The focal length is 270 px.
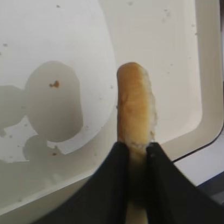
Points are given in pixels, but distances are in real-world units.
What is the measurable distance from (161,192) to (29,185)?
0.17m

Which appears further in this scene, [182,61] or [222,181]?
[222,181]

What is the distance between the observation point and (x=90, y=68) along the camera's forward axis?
0.740ft

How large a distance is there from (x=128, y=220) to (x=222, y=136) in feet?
0.79

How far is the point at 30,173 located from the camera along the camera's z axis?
0.719 feet

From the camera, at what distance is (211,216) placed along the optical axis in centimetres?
6.2

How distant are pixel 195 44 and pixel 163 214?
24.2cm

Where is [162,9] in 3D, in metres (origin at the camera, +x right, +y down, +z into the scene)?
(0.047, -0.097, 0.247)

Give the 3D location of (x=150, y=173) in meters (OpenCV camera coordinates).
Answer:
(0.014, 0.022, 0.095)

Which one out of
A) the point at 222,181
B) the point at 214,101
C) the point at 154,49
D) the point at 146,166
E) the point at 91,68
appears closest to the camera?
the point at 146,166

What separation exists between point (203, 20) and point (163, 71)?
0.07 m

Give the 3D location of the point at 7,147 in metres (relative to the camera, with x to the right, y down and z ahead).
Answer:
(-0.077, 0.026, 0.208)

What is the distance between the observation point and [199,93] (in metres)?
0.29

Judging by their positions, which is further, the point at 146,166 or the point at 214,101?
the point at 214,101

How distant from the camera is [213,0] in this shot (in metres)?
0.25

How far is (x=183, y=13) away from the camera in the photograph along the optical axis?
10.24 inches

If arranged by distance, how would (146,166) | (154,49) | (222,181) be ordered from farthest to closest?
(222,181)
(154,49)
(146,166)

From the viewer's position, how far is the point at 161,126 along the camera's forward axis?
273 mm

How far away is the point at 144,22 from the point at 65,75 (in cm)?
8.9

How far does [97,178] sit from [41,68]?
0.14 metres

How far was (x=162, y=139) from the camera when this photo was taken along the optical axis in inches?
10.94

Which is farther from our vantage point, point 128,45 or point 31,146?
point 128,45

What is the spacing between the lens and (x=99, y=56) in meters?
0.23
